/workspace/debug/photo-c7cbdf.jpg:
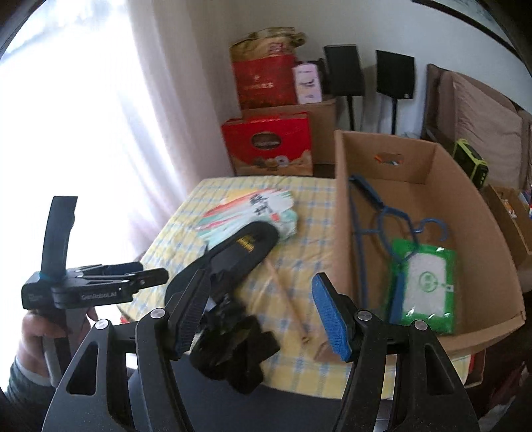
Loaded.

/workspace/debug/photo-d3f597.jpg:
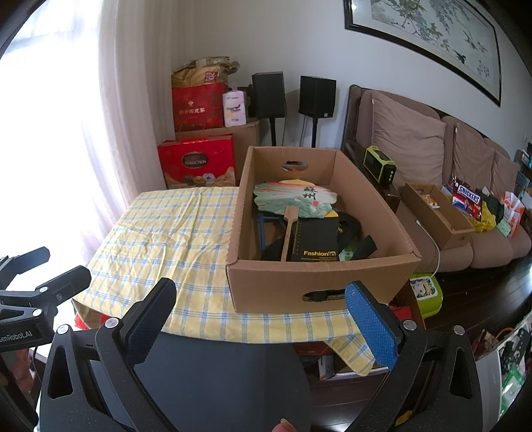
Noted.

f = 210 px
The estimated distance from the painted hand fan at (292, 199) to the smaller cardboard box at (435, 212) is 66.6 cm.
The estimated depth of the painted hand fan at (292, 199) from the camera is 43.5 cm.
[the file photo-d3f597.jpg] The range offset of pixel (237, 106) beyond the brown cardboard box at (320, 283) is 57.5 cm.
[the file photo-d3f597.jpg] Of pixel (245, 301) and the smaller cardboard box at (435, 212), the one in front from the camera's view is pixel (245, 301).
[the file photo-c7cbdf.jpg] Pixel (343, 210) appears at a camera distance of 19.9 cm.
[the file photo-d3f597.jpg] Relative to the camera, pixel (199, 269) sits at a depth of 33.9 cm.
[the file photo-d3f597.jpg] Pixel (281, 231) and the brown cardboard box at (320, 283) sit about 19.6 cm from each other.
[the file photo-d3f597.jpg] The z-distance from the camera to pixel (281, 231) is 40.0 cm.
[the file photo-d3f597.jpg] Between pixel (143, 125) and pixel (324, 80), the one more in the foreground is pixel (143, 125).
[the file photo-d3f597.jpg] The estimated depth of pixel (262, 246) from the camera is 35.6 cm.
